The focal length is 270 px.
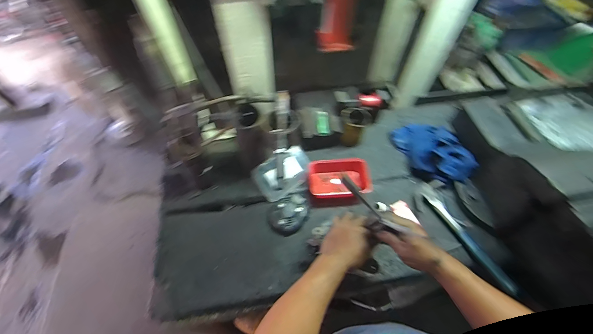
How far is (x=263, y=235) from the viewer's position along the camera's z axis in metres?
0.801

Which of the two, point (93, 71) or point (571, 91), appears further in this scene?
point (93, 71)

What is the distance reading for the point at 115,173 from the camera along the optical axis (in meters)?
1.951

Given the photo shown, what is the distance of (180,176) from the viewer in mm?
813

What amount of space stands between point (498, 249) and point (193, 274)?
0.829 meters

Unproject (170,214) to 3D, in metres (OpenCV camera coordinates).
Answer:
(-0.368, 0.138, 0.794)

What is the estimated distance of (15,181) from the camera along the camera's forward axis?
2072 millimetres

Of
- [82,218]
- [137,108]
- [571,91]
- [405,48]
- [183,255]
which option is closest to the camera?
[183,255]

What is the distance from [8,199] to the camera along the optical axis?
195.4cm

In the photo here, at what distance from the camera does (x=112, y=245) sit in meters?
1.735

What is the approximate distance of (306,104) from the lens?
125.9 centimetres

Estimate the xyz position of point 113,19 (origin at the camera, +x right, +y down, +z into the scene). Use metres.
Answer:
(-1.103, -0.890, 1.639)

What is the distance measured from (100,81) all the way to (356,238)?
2090 mm

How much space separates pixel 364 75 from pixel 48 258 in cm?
237.4

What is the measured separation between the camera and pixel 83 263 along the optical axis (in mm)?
1606

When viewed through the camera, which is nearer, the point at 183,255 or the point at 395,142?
the point at 183,255

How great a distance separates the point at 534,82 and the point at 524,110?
0.370 m

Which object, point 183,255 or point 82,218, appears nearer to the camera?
point 183,255

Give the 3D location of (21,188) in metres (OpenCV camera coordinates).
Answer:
(-2.126, 0.164, 2.102)

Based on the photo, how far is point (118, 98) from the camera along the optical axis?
195.6 centimetres

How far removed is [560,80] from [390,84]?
0.721 m

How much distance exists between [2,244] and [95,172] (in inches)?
29.61

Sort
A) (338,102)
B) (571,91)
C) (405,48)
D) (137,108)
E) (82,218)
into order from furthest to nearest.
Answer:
1. (137,108)
2. (82,218)
3. (405,48)
4. (571,91)
5. (338,102)
